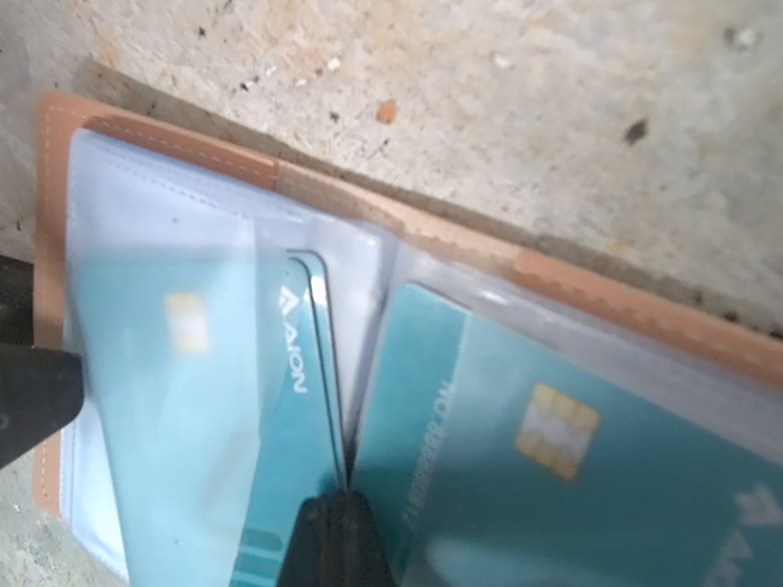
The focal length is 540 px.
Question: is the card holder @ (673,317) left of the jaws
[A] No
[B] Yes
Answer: A

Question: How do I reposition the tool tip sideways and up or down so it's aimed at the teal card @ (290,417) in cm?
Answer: 0.7 cm left, 1.4 cm up

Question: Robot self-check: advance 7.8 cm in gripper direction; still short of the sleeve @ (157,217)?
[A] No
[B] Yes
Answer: A

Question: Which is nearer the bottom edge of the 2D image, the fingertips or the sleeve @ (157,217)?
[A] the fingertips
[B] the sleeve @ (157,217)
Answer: A

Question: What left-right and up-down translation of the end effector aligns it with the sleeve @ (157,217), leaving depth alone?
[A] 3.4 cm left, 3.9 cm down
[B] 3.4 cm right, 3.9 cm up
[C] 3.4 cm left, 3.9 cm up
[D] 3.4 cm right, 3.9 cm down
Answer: C

